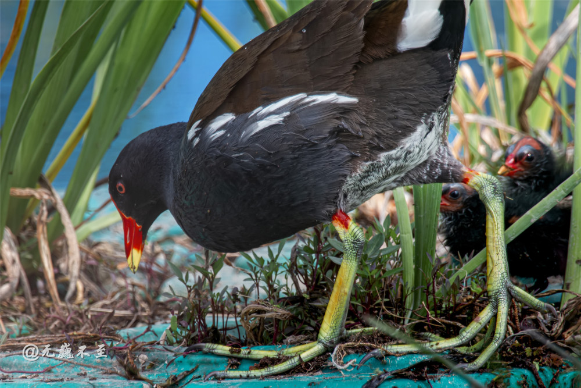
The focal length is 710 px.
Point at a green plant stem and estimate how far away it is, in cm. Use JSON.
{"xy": [406, 245], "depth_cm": 31.8}
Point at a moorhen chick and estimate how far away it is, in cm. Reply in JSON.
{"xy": [519, 249], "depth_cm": 37.1}
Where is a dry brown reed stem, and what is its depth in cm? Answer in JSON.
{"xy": [43, 239], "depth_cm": 42.0}
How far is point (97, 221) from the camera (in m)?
0.47
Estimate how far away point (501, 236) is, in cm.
31.0
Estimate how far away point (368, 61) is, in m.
0.28
